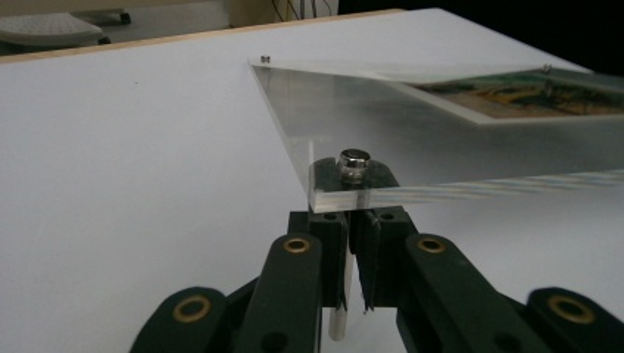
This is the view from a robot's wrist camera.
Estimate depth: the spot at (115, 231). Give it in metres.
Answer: 0.147 metres
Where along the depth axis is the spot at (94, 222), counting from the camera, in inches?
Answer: 5.9 inches
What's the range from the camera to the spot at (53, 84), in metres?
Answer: 0.226 metres
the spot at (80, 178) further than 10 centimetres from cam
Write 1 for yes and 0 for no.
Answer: 1
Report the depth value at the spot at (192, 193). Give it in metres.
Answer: 0.168 metres
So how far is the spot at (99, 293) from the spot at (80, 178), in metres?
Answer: 0.072 metres
